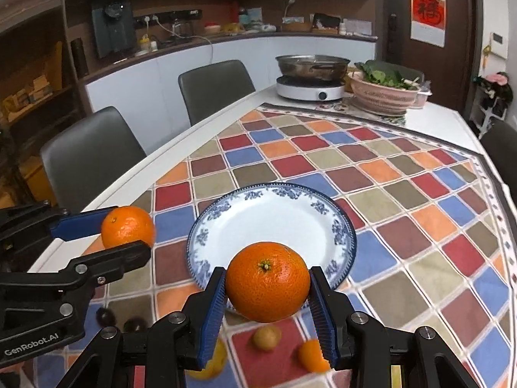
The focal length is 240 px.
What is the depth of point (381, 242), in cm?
29.6
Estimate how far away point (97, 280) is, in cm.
9.4
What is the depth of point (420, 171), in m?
0.416
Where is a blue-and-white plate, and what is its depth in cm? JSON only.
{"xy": [298, 217], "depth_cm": 33.6}
